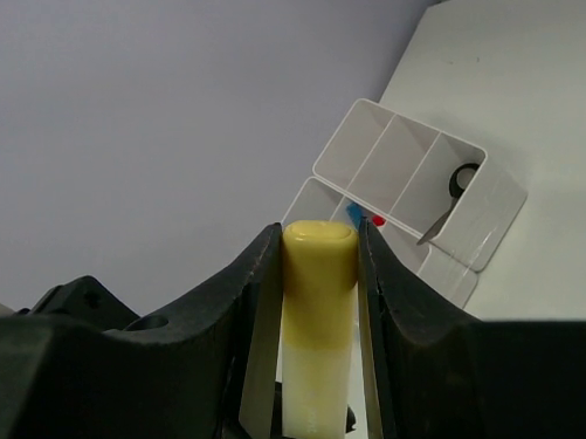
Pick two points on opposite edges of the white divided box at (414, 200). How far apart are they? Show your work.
Real size ~ 19.3 cm
Opposite edges: (321, 157), (500, 241)
Size in the image = sqrt((500 - 321)**2 + (241 - 157)**2) = 198 px
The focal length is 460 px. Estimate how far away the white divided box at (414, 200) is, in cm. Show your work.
Distance from the camera = focal length * real size / size in the image = 460 * 19.3 / 198 = 44.8 cm
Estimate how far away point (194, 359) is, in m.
0.054
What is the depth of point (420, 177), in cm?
42.2
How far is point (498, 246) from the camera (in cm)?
42.3
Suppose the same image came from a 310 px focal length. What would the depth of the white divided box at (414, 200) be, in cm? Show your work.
Distance from the camera = focal length * real size / size in the image = 310 * 19.3 / 198 = 30.2 cm
